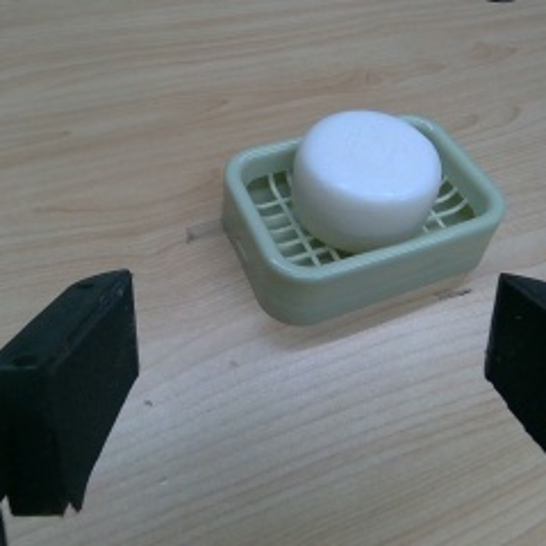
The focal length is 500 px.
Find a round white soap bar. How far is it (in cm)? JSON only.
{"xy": [367, 176], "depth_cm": 20.7}
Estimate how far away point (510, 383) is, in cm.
9.1
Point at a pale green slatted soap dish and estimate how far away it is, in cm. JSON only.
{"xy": [374, 278], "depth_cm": 21.4}
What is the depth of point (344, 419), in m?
0.199
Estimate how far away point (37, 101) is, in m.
0.305
